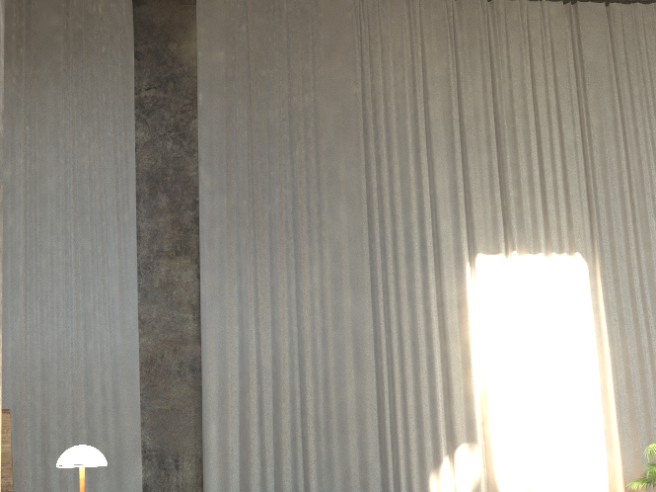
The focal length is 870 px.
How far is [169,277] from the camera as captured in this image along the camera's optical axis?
12731 millimetres

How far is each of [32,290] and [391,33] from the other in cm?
684

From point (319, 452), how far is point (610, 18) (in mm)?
8603

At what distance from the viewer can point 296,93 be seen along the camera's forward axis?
13.7m

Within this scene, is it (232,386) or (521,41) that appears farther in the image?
(521,41)

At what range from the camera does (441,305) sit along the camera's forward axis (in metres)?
13.1

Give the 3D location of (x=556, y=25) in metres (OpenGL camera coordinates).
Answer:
(3.68, 3.51, -14.77)

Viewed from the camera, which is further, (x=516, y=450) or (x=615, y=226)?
(x=615, y=226)

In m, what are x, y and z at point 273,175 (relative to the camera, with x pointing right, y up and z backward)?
(-0.82, 1.04, -13.23)

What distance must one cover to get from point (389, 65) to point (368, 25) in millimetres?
745

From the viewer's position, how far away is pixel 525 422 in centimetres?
1280

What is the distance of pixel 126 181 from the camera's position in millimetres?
12877

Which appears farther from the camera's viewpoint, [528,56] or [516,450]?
[528,56]

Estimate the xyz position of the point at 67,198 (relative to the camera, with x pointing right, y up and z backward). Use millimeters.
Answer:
(-3802, 694, -12657)

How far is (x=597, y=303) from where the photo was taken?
13.6 m

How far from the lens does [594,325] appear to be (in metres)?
13.5

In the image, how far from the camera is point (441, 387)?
12844mm

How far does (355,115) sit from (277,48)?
5.16 feet

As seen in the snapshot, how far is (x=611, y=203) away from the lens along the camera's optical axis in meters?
14.0

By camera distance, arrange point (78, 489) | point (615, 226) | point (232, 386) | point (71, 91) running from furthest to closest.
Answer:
point (615, 226), point (71, 91), point (232, 386), point (78, 489)

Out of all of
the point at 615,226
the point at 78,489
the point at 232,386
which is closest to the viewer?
the point at 78,489

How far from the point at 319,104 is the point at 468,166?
2492 millimetres

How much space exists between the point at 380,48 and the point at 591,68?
3467 mm
